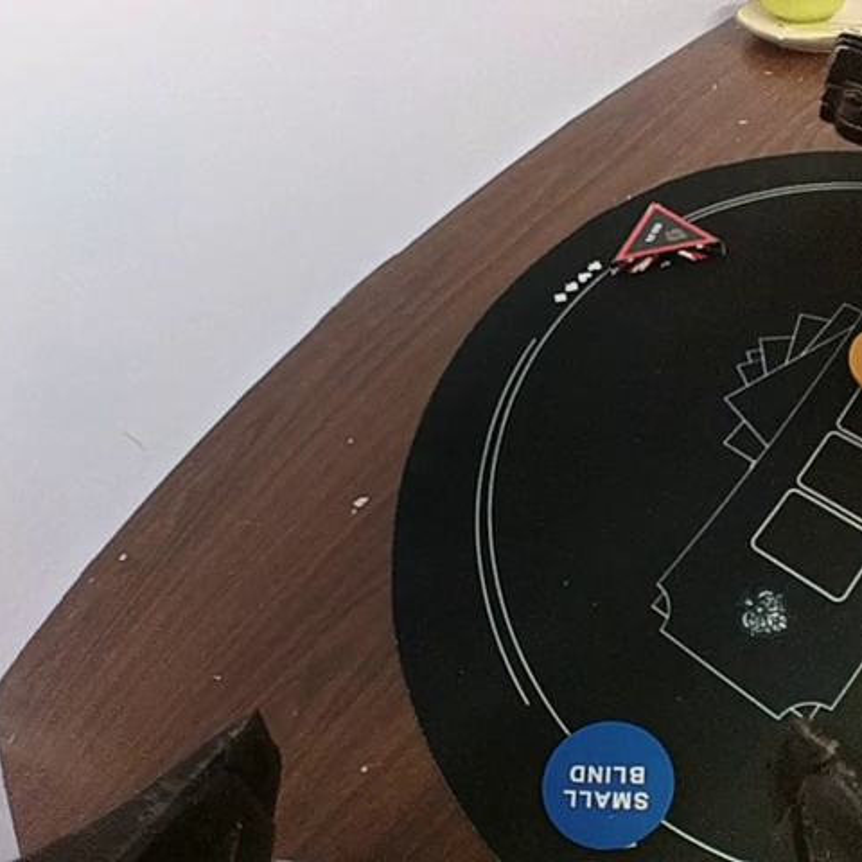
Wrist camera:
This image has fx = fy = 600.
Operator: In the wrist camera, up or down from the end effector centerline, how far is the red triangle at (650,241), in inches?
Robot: Move 2.3 inches up.
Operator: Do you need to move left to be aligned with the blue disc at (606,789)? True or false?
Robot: false
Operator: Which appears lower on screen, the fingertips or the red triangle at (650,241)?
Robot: The fingertips are lower in the photo.
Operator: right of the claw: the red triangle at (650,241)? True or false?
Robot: true
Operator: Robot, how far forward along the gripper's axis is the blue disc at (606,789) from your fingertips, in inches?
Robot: 2.5 inches from the fingertips.
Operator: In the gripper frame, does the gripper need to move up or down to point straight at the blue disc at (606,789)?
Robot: The gripper should go down.
